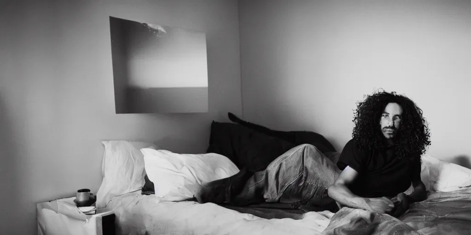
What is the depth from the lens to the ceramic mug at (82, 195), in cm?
205.3
